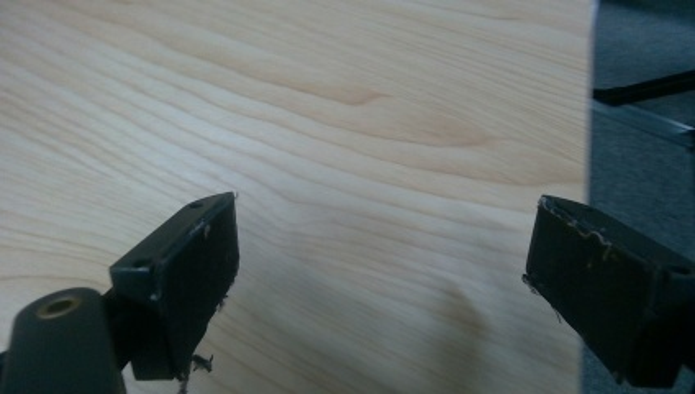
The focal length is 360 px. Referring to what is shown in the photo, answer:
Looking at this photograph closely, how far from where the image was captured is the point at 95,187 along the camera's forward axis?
0.123 meters

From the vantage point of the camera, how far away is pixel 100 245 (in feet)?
0.372

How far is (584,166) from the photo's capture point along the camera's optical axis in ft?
0.503

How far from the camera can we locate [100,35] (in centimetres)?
16.3

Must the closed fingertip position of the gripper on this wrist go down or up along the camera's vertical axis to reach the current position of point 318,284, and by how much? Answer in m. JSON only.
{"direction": "down", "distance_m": 0.022}

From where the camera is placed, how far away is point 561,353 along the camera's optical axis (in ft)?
0.366

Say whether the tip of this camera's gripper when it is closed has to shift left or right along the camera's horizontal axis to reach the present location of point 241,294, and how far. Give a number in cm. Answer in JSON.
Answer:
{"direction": "left", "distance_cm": 4.1}

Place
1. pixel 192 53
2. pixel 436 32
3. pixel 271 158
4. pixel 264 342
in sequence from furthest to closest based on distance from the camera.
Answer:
pixel 436 32 > pixel 192 53 > pixel 271 158 > pixel 264 342

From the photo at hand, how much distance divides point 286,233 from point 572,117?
14.6 centimetres

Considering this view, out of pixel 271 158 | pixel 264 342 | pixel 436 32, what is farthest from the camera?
pixel 436 32

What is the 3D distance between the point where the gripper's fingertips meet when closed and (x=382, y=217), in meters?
0.018

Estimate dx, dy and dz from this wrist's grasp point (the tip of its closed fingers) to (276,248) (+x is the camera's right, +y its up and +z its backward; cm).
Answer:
(-3.2, -1.1, -0.7)

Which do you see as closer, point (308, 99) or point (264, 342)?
point (264, 342)

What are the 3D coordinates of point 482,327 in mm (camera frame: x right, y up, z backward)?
(43, -42, -113)

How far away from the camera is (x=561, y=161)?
153 millimetres

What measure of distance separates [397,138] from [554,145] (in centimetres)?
7.2

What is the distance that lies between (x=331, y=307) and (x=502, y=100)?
0.415ft

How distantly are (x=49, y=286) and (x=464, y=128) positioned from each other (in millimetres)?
160

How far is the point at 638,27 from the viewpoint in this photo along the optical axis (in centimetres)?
118.0

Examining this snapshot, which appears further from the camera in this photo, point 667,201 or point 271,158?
point 667,201

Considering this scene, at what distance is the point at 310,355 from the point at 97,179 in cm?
9.6

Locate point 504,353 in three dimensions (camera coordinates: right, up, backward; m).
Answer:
(0.049, -0.049, -0.110)

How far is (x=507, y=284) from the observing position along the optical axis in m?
0.122

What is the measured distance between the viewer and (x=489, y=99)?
0.554ft

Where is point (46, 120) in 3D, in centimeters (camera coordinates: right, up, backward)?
(-11.5, 2.9, -13.6)

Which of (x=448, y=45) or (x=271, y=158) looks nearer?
(x=271, y=158)
